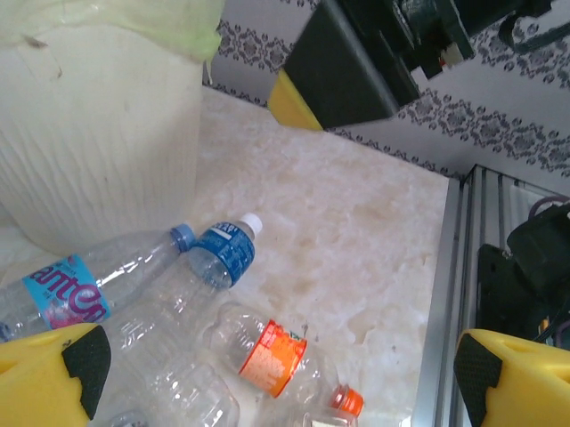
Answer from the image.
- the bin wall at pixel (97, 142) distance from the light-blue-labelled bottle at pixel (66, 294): 13.4 cm
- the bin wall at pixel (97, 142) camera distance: 28.3 cm
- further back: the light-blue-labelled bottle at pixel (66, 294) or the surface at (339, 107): the light-blue-labelled bottle at pixel (66, 294)
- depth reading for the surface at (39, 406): 6.9 cm
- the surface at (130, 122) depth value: 28.6 cm
